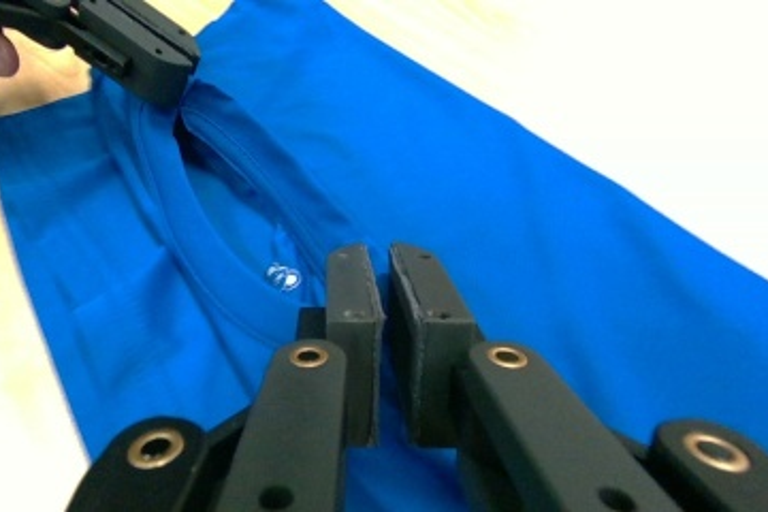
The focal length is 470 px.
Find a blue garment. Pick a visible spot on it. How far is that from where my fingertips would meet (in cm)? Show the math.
Where the fingertips would meet: pixel (373, 282), depth ≈ 11.2 cm
Blue garment: pixel (338, 152), depth ≈ 21.2 cm
Ahead = object depth − fingertip depth = 21.2 − 11.2 = 10.0 cm
Right of the fingertips ≈ -0.8 cm
Down from the fingertips ≈ -5.4 cm
Total distance = √(ahead² + right² + down²) = √(10.0² + (-0.8)² + (-5.4)²) = 11.4 cm
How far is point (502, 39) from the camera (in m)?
0.270
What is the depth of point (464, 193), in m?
0.194
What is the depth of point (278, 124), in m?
0.225
